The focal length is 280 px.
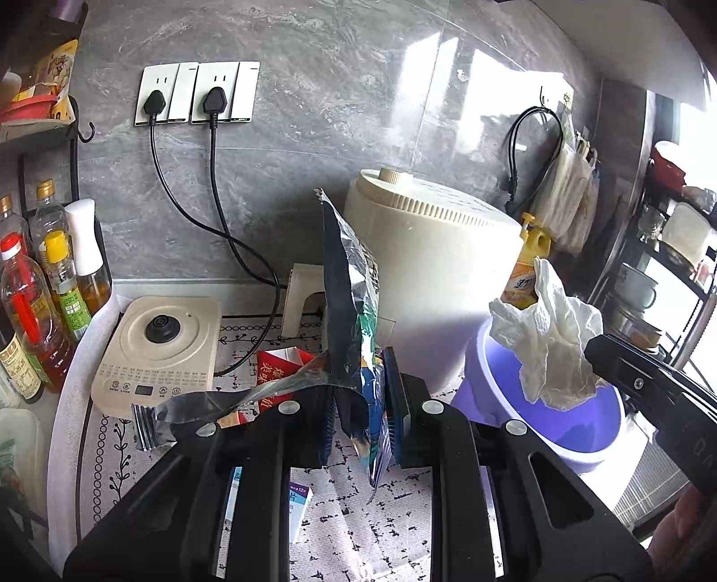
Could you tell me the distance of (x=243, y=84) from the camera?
265mm

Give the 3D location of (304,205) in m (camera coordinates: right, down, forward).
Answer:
(-0.082, -0.124, 0.403)

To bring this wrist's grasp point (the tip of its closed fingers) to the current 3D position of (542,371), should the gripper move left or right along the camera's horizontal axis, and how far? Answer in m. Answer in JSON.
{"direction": "right", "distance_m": 0.083}

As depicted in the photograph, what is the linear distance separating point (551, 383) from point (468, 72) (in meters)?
0.499

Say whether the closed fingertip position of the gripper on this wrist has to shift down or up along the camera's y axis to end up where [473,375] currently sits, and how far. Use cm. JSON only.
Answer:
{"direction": "down", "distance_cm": 3.6}

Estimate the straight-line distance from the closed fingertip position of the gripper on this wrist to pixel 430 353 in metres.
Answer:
0.195

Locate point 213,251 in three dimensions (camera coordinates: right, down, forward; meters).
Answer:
(-0.227, -0.056, 0.390)

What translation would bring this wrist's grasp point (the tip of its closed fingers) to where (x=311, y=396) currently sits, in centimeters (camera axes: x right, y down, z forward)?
(-1.4, -0.1, -5.1)

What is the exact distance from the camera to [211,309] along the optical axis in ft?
1.262

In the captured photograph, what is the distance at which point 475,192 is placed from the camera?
1.598 feet

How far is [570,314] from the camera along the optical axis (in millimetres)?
105

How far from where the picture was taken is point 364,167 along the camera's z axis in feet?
1.311

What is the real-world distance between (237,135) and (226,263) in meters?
0.201

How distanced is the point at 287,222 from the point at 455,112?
343 mm

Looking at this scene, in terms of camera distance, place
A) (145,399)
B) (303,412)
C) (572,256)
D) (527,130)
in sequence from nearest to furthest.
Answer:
1. (303,412)
2. (145,399)
3. (527,130)
4. (572,256)

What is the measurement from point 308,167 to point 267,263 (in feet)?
0.544

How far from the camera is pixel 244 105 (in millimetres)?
282

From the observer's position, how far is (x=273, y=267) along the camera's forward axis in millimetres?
440

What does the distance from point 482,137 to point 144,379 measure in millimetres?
656

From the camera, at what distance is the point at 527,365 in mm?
107

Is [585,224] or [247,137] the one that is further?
[585,224]

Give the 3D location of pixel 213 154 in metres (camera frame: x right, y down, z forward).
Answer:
(-0.195, -0.179, 0.304)

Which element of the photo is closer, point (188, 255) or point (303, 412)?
point (303, 412)

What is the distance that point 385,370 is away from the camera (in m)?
0.099

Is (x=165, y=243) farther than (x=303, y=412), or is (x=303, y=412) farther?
(x=165, y=243)

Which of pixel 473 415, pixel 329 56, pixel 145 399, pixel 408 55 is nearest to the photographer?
pixel 473 415

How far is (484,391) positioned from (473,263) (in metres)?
0.122
